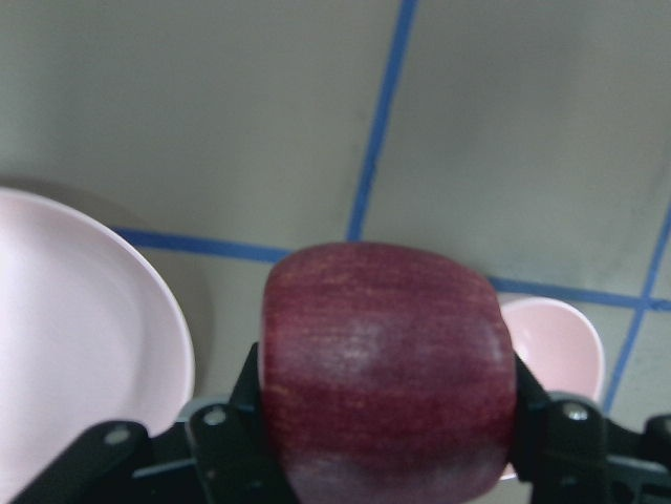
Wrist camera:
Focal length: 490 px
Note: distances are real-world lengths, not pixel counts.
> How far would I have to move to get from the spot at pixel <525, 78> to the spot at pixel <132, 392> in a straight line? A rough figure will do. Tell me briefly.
I get 0.30 m.
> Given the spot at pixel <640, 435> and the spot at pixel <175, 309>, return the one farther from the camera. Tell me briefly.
Looks like the spot at pixel <175, 309>.
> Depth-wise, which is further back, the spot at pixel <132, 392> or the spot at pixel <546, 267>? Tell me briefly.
The farther one is the spot at pixel <546, 267>.
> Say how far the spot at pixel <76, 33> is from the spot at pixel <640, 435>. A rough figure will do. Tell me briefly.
Just about 0.28 m.
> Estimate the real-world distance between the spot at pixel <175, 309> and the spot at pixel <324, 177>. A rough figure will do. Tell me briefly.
approx 0.11 m
